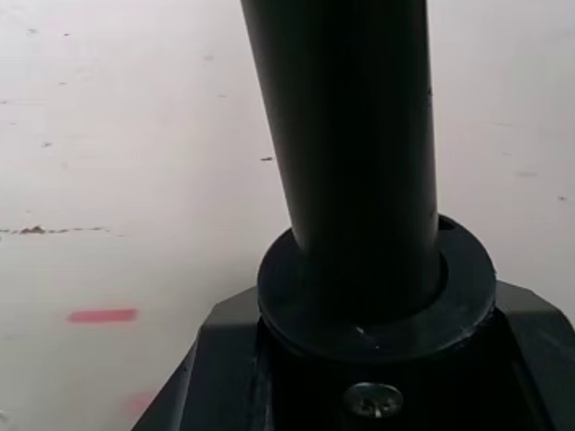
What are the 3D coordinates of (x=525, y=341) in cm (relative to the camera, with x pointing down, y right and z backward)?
(1.4, 2.6, -6.8)

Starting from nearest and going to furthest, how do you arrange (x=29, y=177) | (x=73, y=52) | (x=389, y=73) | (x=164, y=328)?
(x=389, y=73), (x=164, y=328), (x=29, y=177), (x=73, y=52)

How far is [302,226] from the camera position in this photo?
2.73 inches

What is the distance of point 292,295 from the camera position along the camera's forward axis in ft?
0.245

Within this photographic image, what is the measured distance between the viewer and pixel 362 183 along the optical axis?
0.063m

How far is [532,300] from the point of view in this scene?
7.5 centimetres

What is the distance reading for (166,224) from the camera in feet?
0.413

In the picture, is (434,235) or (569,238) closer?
(434,235)

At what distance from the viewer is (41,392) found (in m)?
0.100

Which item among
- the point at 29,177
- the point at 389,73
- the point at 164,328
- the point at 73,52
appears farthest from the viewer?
the point at 73,52

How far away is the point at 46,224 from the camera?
128 mm

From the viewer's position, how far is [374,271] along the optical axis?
68 millimetres

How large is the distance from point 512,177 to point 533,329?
0.071 metres

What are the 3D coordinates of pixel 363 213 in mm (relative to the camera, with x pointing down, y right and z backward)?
(0, 8, -64)

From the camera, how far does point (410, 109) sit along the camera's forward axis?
0.061 metres

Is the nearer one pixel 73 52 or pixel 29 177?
pixel 29 177

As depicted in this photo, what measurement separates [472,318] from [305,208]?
22 mm

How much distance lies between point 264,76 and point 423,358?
1.30 inches

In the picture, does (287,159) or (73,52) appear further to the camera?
(73,52)

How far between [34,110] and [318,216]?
11.3 cm

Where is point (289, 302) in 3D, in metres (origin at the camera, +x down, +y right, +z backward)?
(0.010, 0.000, -0.074)
